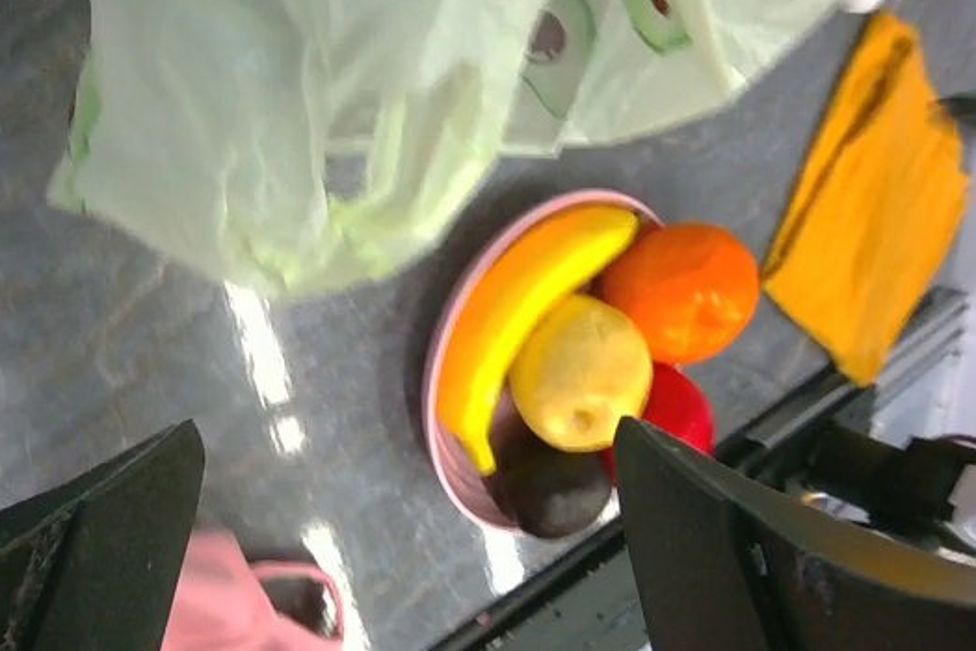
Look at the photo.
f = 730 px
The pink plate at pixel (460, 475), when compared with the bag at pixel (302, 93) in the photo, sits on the right.
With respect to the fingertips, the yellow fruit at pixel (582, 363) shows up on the right side of the frame.
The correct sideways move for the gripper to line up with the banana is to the right.
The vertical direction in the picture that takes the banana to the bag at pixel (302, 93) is up.
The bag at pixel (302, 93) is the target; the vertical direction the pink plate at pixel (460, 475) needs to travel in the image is up.
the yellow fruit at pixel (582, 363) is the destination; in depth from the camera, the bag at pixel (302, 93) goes farther
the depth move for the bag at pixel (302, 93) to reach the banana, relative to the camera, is farther
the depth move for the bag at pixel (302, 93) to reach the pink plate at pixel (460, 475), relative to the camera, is farther
